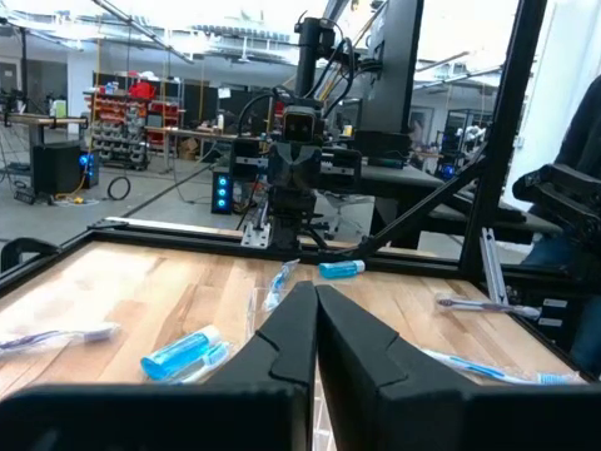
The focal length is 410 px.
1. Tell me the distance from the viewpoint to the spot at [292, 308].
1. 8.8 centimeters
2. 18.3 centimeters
1.
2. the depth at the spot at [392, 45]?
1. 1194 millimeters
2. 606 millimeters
1.
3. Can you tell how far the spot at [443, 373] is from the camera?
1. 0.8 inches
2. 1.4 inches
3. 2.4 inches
3.
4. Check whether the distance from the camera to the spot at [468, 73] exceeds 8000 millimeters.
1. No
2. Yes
1.
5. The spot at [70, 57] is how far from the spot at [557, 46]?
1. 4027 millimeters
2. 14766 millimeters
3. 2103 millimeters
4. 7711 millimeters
1.
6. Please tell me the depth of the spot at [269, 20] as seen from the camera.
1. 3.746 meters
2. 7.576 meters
1.
